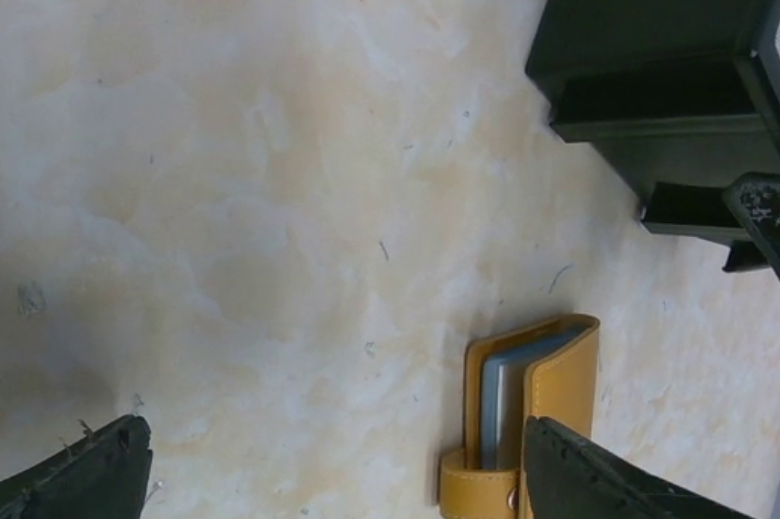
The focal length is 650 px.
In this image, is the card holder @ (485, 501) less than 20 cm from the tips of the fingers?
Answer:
Yes
